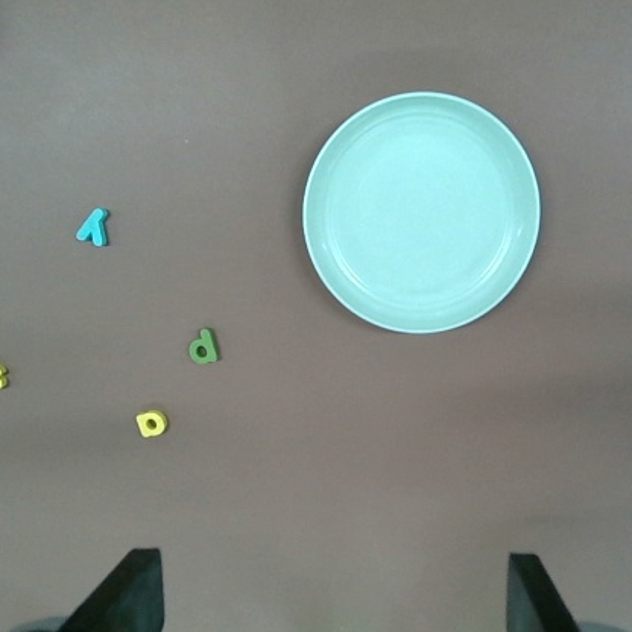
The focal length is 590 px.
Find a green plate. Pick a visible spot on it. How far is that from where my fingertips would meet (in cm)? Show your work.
Where the fingertips would meet: at (340, 565), depth ≈ 16.4 cm
Green plate: at (420, 211), depth ≈ 51.3 cm
Forward = object depth - fingertip depth = 51.3 - 16.4 = 34.9 cm
Right of the fingertips ≈ 4.7 cm
Down from the fingertips ≈ -18.2 cm
Distance = sqrt(forward^2 + right^2 + down^2) = sqrt(34.9^2 + 4.7^2 + (-18.2)^2) = 39.6 cm
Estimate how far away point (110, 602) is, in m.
0.122
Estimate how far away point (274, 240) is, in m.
0.526
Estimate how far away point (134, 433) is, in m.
0.584
